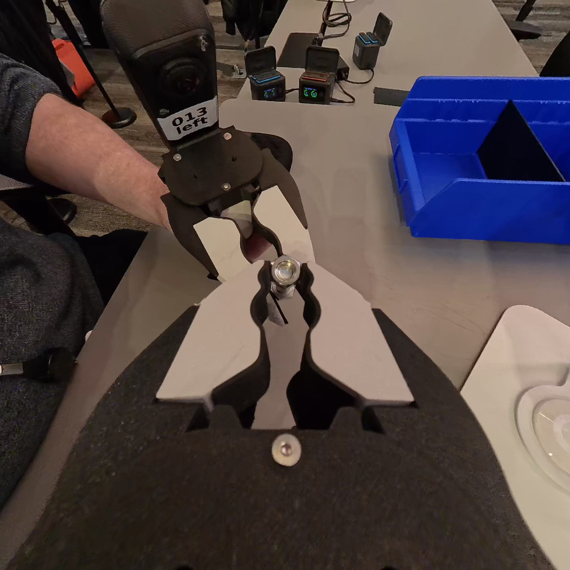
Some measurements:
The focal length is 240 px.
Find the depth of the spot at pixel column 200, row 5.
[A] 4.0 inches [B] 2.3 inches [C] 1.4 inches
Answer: A
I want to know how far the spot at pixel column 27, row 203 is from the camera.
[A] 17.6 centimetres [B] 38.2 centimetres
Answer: B
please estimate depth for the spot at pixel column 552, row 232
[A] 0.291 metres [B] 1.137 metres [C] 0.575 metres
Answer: A
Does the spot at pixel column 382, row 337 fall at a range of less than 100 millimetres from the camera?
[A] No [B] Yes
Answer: B
